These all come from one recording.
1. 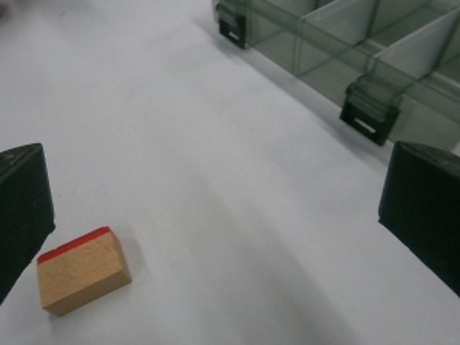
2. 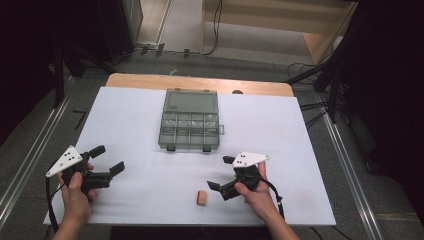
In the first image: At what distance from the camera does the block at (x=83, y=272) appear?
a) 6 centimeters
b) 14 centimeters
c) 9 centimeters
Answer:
b
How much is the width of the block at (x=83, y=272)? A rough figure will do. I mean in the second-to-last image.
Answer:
4 centimeters
